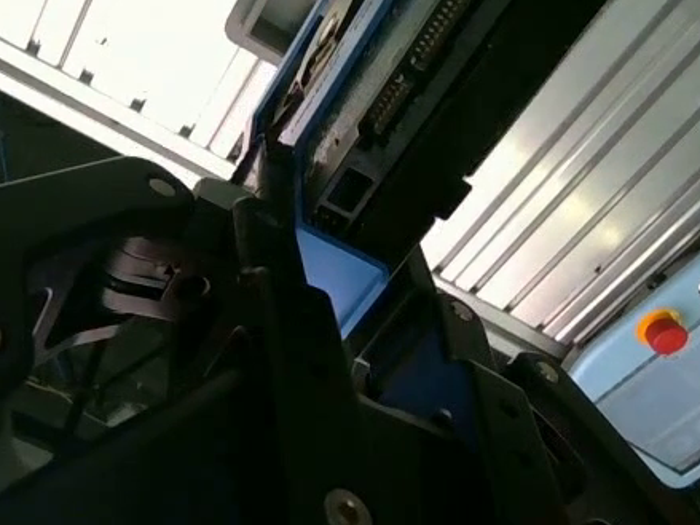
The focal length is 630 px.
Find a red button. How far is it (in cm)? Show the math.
Pixel: (664, 335)
Edge pixels: (653, 323), (680, 350)
Apparent size = √((680 - 653)² + (350 - 323)²) = 38 px
Physical size ≈ 3.0 cm
Distance = focal length · physical size / apparent size = 630 · 3.0 / 38 = 49.7 cm
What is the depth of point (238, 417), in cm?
8.1
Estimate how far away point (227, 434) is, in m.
0.078
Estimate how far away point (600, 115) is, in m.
0.468
